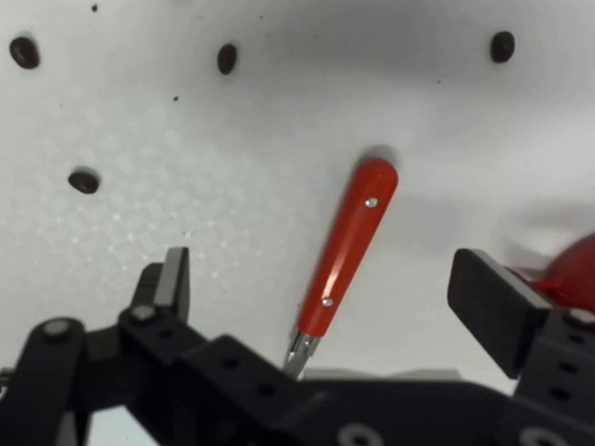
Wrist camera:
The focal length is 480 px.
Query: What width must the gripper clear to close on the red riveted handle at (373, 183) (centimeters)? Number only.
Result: 1.6
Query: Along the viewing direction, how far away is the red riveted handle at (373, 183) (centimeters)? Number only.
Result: 19.4
